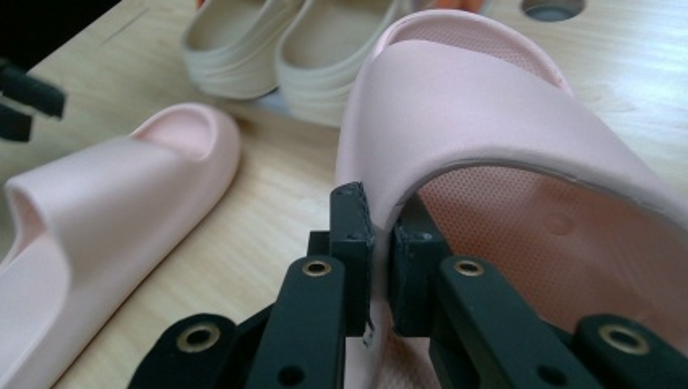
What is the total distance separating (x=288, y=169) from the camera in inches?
10.54

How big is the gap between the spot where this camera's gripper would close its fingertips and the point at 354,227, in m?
0.03

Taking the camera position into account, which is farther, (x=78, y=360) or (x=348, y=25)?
(x=348, y=25)

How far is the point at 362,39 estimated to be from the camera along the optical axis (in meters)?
0.27

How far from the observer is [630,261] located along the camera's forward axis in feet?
0.35

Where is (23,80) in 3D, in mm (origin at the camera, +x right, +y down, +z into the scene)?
(-228, -82, 250)

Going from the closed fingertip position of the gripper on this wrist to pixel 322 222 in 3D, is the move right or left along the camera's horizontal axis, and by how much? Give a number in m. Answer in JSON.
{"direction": "left", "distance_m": 0.023}

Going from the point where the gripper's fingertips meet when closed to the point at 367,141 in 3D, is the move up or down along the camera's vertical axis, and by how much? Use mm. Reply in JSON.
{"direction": "up", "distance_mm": 26}

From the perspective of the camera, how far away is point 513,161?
79 millimetres

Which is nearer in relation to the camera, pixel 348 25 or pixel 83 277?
pixel 83 277

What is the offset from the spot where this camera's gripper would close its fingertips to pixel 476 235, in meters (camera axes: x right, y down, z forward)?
(0.046, 0.008, 0.032)

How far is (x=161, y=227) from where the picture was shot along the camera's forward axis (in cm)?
24.0

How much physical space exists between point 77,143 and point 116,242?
7.61 inches

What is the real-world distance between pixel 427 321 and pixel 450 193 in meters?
0.08

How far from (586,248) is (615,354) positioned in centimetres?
8.0

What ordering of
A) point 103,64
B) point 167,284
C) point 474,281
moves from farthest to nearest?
point 103,64, point 167,284, point 474,281

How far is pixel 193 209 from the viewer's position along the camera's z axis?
0.25 m

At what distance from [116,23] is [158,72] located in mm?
170

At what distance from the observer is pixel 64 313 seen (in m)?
0.21

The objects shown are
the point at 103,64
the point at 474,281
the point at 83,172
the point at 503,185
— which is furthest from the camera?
the point at 103,64

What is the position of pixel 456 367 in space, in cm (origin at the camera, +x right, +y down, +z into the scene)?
(2.2, 3.3, 6.7)

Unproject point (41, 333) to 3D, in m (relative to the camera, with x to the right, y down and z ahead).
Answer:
(-0.182, 0.084, 0.212)

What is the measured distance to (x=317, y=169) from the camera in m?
0.26

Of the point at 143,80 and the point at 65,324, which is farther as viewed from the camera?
the point at 143,80

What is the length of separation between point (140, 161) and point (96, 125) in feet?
0.61

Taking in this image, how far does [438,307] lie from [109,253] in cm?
22.5

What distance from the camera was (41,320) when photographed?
0.24 m
